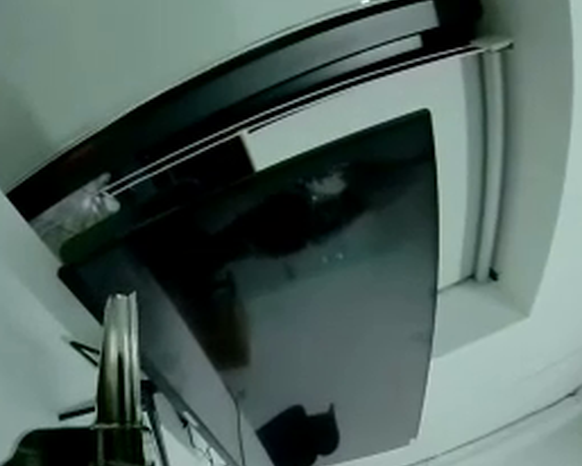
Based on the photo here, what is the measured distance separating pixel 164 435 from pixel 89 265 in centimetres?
44.0

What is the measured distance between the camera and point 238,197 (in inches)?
11.69

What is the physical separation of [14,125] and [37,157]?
72 millimetres

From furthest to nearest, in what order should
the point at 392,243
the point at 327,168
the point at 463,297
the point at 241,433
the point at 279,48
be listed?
the point at 463,297 → the point at 279,48 → the point at 241,433 → the point at 392,243 → the point at 327,168

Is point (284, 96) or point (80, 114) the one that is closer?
point (80, 114)

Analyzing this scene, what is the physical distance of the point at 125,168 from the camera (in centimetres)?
67.2

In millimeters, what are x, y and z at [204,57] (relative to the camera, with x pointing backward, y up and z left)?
(-579, 303, 124)

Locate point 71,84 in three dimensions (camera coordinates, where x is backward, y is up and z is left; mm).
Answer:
(-504, 275, 337)

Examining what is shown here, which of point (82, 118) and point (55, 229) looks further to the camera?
point (55, 229)

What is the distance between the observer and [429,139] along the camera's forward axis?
313 mm

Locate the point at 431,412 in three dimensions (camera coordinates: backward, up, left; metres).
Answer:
(-1.257, -0.638, -0.582)

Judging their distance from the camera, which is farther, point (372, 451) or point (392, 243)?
point (372, 451)

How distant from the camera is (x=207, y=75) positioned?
2.154 ft

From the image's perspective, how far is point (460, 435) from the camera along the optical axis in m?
1.560

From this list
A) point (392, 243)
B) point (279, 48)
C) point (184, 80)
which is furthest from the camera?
point (279, 48)

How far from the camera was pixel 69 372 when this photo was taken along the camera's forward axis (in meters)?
0.347

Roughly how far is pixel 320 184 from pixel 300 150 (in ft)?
1.591

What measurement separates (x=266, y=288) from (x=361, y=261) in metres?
0.097

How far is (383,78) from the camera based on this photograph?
2.509 feet

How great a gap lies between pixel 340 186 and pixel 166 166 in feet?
1.562

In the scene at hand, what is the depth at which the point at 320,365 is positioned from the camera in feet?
1.411

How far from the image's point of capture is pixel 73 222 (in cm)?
65.2

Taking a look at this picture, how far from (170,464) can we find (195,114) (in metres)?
0.692
